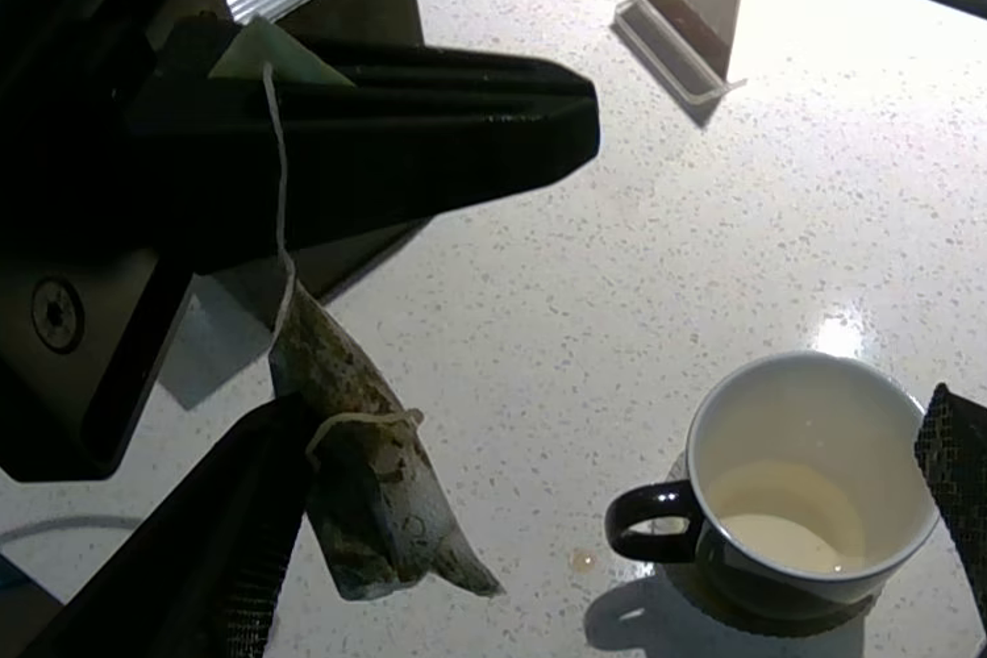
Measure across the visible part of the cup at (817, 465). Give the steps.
Real size: about 10.4 cm
Endpoints: (713, 584), (891, 382)
Size in pixels = sqrt((891 - 713)^2 + (584 - 382)^2) = 269 px
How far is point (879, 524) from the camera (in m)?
0.33
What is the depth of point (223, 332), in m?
0.45
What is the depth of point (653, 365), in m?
0.44
